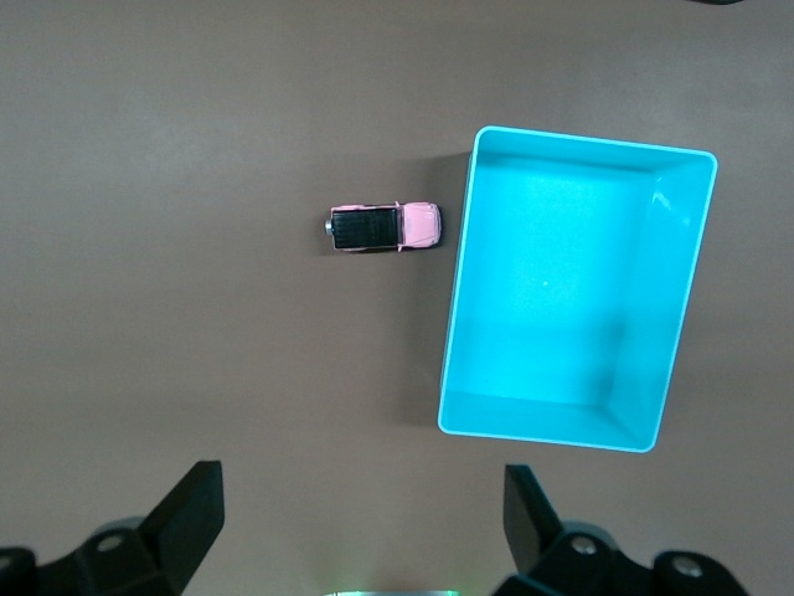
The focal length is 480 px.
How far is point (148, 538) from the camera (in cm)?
11.3
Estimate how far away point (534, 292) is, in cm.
58.3
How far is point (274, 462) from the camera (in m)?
0.624
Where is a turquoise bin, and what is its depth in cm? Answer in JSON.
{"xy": [583, 229], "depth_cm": 56.6}
